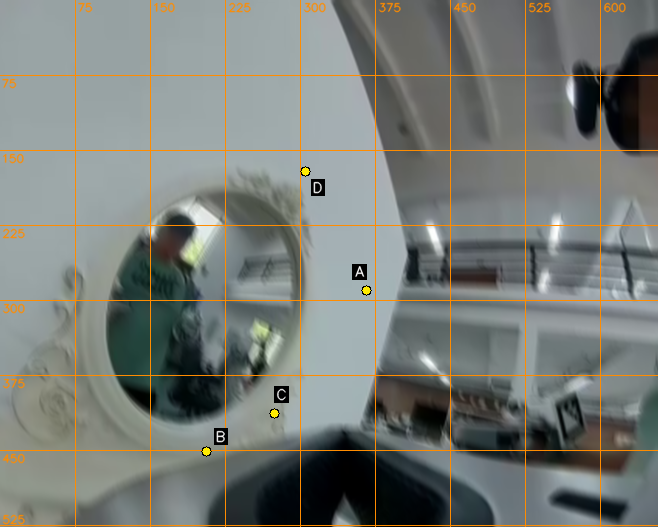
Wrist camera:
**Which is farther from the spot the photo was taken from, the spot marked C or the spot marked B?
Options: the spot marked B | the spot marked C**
the spot marked C

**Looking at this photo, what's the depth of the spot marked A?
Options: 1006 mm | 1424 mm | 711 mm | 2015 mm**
1006 mm

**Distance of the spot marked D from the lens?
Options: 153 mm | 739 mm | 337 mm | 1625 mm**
739 mm

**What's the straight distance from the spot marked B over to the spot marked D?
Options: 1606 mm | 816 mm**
816 mm

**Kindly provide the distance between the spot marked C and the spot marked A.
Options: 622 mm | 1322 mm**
622 mm

